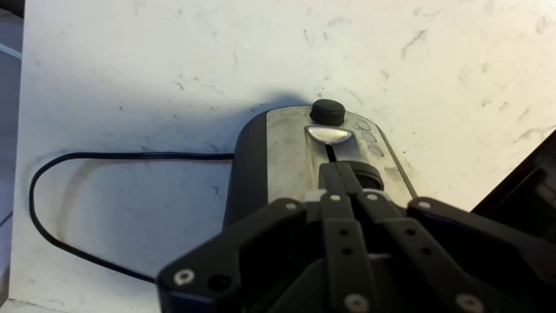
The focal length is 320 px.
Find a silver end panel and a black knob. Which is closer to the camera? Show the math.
Silver end panel: at (289, 161), depth ≈ 20.9 cm
Black knob: at (328, 112), depth ≈ 25.0 cm
Comparison: 20.9 < 25.0
Closer: silver end panel
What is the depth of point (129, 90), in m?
0.29
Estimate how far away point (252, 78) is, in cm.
28.8
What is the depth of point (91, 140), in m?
0.32
